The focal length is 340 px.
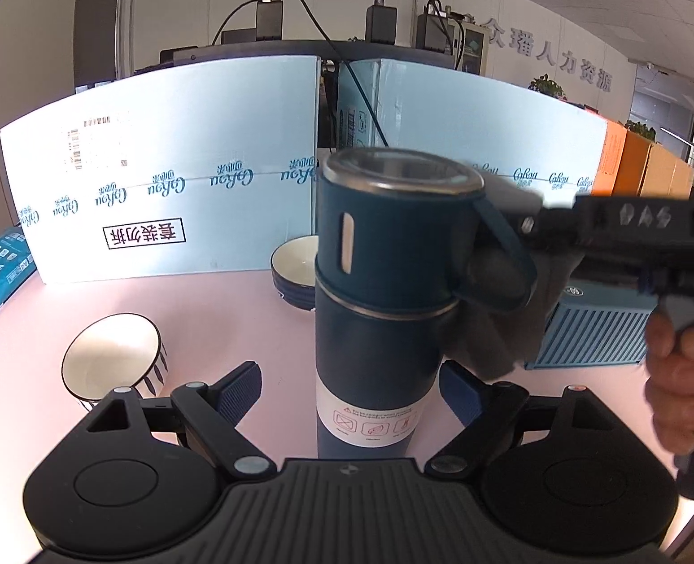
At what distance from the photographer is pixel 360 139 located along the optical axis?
0.395 m

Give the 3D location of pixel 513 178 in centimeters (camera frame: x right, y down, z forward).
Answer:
(24.6, -15.5, 43.8)

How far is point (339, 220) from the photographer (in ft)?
0.340

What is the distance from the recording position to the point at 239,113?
1.050 ft

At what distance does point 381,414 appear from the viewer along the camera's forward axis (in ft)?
0.479

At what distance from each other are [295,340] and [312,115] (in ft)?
0.796

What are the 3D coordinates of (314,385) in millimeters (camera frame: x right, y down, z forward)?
(-30, 95, 298)

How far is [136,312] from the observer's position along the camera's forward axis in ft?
1.184

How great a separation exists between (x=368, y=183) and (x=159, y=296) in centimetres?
38.9

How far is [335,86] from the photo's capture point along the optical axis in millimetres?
443

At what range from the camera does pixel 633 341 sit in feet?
0.947

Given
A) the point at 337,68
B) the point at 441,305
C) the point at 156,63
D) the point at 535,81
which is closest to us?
the point at 441,305

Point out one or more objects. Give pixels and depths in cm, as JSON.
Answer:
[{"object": "dark blue flask", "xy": [373, 311], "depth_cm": 11.5}, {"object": "blue slatted box", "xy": [593, 324], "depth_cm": 27.8}, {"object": "grey cloth", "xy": [499, 329], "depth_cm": 15.7}]

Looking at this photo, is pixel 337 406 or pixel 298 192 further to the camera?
pixel 298 192

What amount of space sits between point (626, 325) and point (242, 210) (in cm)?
47.6

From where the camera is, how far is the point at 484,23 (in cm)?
282.1

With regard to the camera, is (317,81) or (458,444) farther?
(317,81)

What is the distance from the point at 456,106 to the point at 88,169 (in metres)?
0.469
